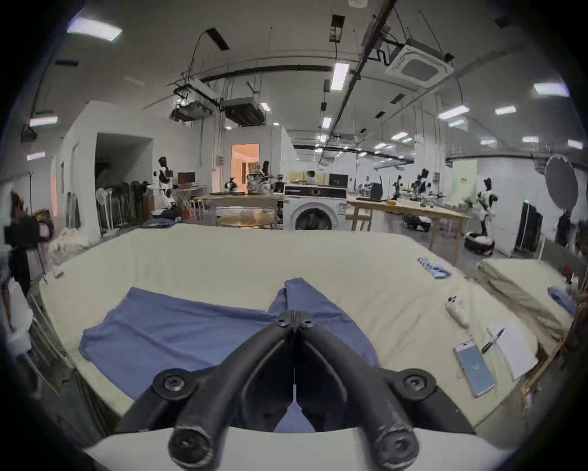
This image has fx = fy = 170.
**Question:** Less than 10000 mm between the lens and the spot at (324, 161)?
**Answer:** Yes.

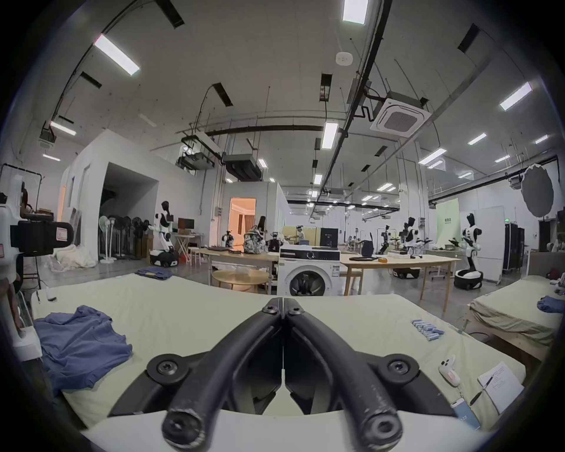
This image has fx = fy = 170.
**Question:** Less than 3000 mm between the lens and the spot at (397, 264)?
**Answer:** Yes.

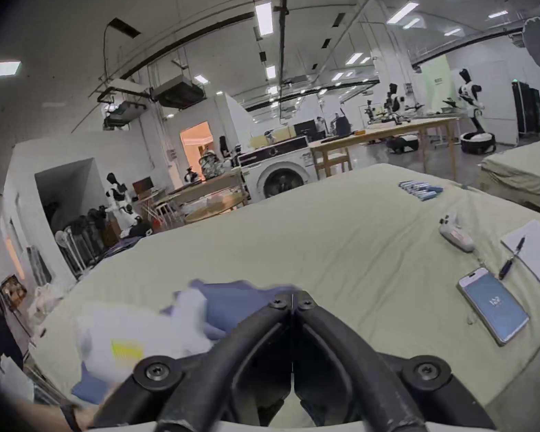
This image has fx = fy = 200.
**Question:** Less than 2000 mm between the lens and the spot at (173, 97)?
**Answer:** No.

